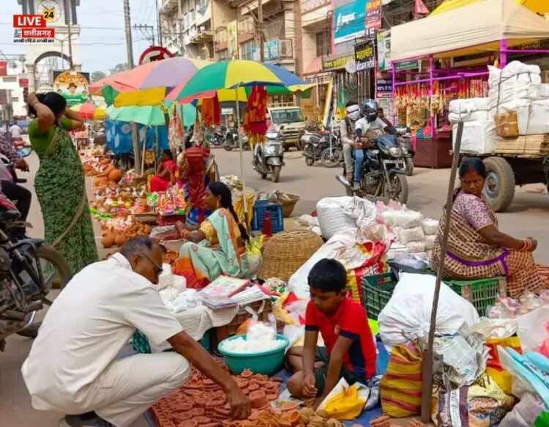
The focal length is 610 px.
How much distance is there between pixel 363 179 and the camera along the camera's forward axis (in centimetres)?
1021

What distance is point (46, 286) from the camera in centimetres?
493

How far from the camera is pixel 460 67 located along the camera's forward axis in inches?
687

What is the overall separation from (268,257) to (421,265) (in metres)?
1.66

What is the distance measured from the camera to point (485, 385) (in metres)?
3.31

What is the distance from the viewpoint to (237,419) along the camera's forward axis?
3.23 metres

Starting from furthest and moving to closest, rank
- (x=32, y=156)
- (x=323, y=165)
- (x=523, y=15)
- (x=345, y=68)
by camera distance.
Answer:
(x=32, y=156) → (x=345, y=68) → (x=323, y=165) → (x=523, y=15)

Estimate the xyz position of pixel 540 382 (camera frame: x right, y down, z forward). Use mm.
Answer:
(1274, 810, 2943)

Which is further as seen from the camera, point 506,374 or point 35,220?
point 35,220

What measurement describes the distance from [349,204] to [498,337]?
3535 millimetres

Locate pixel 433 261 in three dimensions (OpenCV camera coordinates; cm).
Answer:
(122, 37, 473)

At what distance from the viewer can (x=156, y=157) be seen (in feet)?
45.1

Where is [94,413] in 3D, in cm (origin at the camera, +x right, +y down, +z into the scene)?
(-88, 98, 303)

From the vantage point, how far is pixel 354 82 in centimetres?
2438

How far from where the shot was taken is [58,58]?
185ft

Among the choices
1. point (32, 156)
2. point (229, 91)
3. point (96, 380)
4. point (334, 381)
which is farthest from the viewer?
point (32, 156)

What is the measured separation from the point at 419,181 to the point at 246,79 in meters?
7.70

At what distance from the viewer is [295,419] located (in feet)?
10.5

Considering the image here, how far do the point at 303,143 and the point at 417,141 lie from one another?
483 centimetres

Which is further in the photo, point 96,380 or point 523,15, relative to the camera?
point 523,15

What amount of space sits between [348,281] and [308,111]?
25.4 m

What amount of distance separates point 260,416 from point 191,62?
6.44m

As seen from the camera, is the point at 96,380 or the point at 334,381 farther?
the point at 334,381
